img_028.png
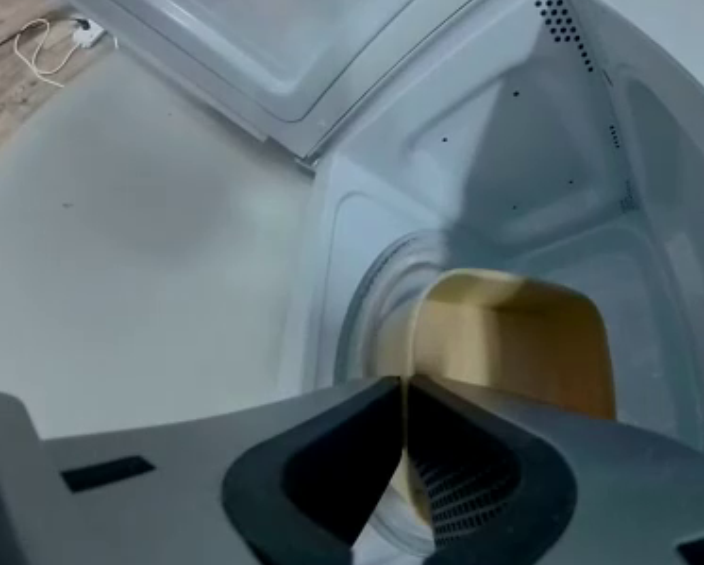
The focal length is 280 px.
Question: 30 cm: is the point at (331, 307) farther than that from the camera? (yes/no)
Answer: No

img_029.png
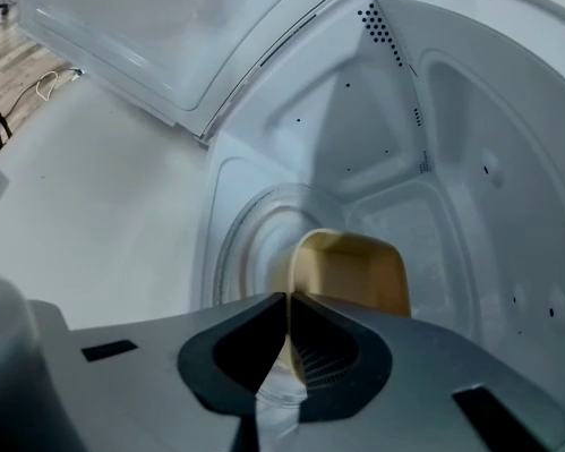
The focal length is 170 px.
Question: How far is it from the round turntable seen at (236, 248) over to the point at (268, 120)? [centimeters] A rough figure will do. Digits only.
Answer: 13

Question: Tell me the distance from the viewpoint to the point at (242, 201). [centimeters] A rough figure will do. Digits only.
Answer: 16

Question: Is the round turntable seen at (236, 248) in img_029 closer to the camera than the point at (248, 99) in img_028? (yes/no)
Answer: Yes

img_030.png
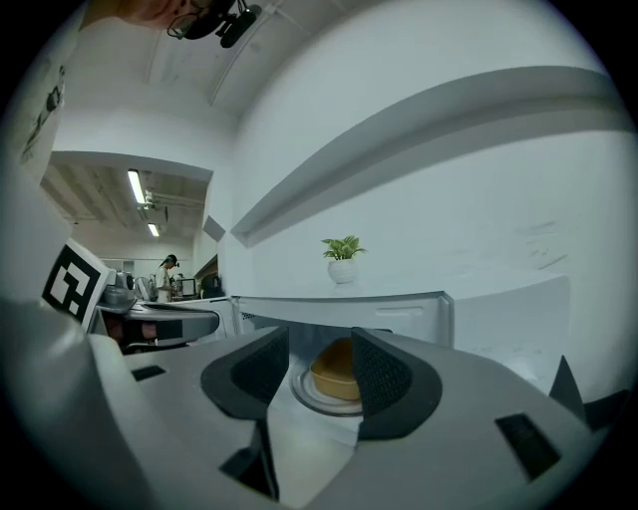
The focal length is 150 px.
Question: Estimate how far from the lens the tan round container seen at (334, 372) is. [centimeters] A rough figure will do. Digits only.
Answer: 28

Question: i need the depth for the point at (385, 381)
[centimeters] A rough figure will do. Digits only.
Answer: 6

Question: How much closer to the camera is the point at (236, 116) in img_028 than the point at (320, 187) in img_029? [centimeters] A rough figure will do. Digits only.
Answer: 8

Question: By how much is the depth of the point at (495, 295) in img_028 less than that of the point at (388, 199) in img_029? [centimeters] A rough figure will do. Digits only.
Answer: 12

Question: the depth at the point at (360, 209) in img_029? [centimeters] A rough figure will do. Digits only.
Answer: 31

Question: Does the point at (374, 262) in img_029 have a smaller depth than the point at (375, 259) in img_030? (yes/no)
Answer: Yes

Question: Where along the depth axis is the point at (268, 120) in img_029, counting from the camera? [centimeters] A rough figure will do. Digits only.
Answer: 15

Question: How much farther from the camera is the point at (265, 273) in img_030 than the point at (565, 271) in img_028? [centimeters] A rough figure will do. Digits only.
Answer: 77

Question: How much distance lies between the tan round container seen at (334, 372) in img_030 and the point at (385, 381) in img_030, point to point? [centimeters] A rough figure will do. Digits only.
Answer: 29

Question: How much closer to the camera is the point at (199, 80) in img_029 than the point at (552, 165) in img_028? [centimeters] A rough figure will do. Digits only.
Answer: 9

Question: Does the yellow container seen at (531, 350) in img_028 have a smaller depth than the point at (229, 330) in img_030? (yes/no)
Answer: Yes

